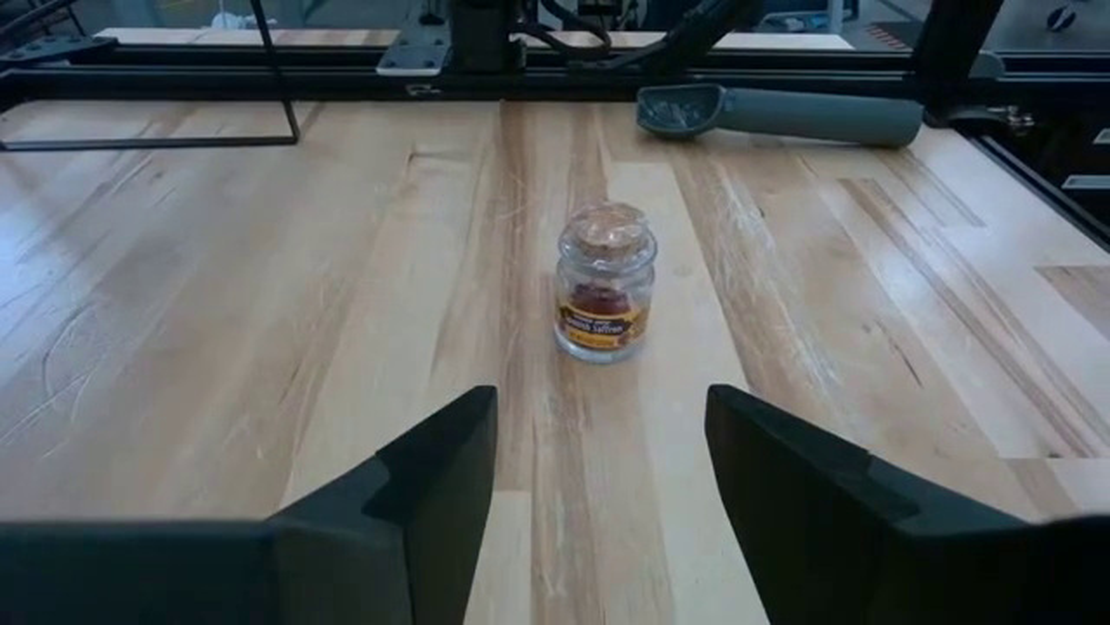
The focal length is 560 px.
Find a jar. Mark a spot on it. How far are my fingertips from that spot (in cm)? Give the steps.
Where the fingertips would meet: pixel (610, 415), depth ≈ 11.0 cm
Jar: pixel (607, 242), depth ≈ 21.5 cm
Ahead = object depth - fingertip depth = 21.5 - 11.0 = 10.5 cm
Right of the fingertips ≈ 0.9 cm
Down from the fingertips ≈ -4.8 cm
Distance = √(ahead² + right² + down²) = √(10.5² + 0.9² + (-4.8)²) = 11.6 cm
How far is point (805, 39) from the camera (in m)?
0.585
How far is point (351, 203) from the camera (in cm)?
34.2
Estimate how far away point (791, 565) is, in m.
0.077
